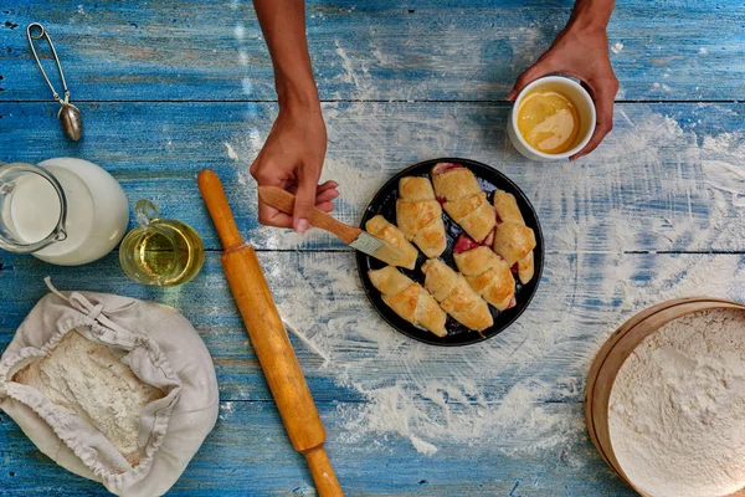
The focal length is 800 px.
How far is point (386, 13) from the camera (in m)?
0.980
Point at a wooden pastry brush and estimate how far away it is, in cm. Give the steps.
Pixel: (337, 227)
Endpoints: (258, 188), (407, 264)
Size in pixels = √((407 − 258)² + (264 − 188)²) = 167 px
Actual size ≈ 17.9 cm
Depth = focal length × actual size / size in pixels = 800 × 17.9 / 167 = 85.7 cm
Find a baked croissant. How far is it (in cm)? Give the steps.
Pixel: (513, 236)
Endpoints: (501, 190), (527, 282)
Size in pixels = √((527 − 501)² + (282 − 190)²) = 96 px
Actual size ≈ 11.0 cm
Depth = focal length × actual size / size in pixels = 800 × 11.0 / 96 = 91.7 cm
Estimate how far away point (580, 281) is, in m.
0.971
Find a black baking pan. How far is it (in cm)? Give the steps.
Pixel: (453, 232)
Endpoints: (451, 158), (451, 344)
Size in pixels = 344 − 158 = 186 px
Actual size ≈ 21.7 cm
Depth = focal length × actual size / size in pixels = 800 × 21.7 / 186 = 93.3 cm
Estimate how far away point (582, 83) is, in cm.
92.8
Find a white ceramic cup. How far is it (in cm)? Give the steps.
Pixel: (580, 106)
Endpoints: (515, 148), (589, 93)
Size in pixels = √((589 − 515)² + (148 − 93)²) = 92 px
Actual size ≈ 10.2 cm
Depth = focal length × actual size / size in pixels = 800 × 10.2 / 92 = 88.7 cm
